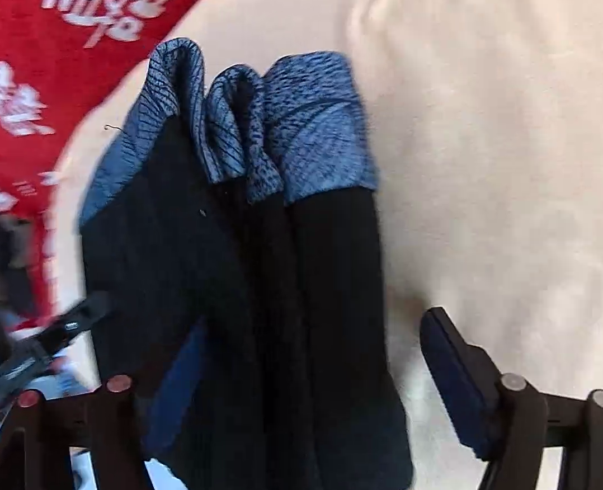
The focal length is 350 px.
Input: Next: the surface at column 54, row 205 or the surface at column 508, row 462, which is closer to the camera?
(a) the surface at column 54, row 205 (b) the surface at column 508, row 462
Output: b
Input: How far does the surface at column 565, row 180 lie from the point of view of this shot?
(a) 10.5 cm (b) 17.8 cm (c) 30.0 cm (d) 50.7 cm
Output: a
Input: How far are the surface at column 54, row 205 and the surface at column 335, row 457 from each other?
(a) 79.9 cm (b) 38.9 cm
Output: a
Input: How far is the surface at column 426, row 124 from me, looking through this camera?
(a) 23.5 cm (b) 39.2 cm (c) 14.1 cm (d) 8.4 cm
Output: c
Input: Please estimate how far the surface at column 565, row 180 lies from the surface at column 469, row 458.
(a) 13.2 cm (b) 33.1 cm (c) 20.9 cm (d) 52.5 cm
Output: a
